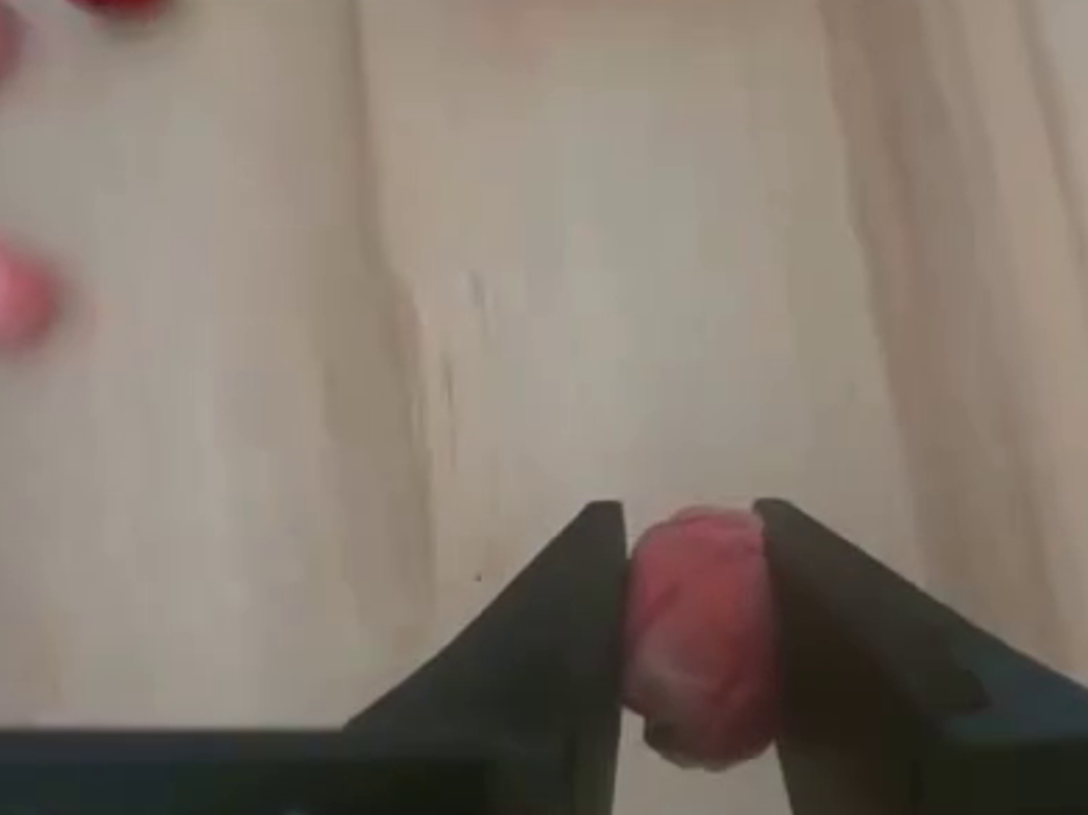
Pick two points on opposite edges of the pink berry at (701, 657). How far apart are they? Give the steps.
Actual span ≈ 2.7 cm
Edges: (701, 507), (701, 766)
Span in the image = 766 − 507 = 259 px
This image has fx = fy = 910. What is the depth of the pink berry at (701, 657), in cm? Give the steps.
Depth = focal length × actual span / span in the image = 910 × 2.7 / 259 = 9.5 cm
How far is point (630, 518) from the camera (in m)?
0.209
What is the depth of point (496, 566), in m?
0.209
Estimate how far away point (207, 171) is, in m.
0.226
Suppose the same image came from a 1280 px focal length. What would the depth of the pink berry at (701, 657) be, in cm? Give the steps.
Depth = focal length × actual span / span in the image = 1280 × 2.7 / 259 = 13.3 cm
